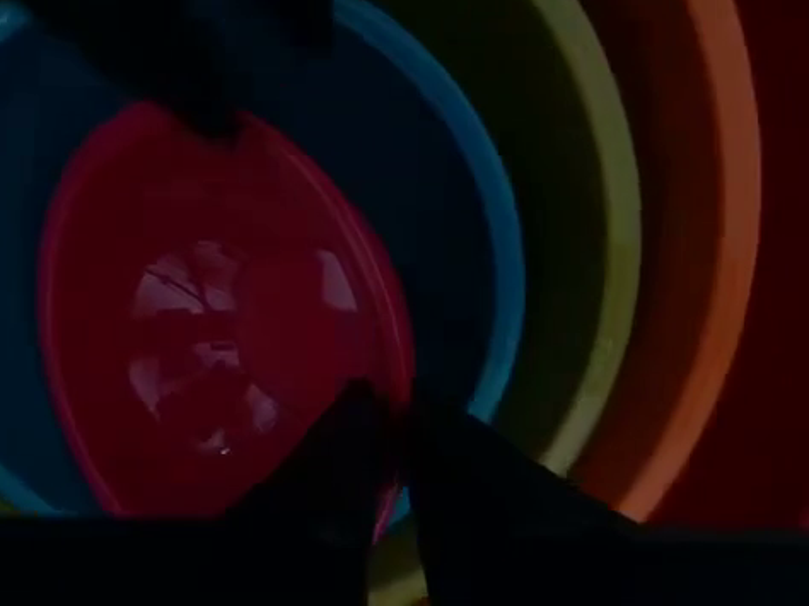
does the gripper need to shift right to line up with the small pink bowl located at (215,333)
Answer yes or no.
No.
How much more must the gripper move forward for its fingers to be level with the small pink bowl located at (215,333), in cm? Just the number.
3.1
